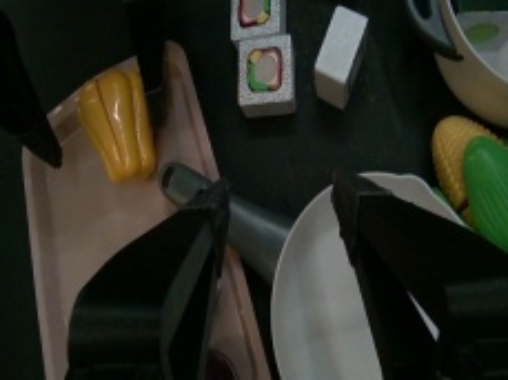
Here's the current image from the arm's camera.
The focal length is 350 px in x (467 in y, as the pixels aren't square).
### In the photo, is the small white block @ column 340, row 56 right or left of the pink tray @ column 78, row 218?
right

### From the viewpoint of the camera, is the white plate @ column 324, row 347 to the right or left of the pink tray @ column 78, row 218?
right

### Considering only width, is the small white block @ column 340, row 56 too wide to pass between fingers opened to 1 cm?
yes

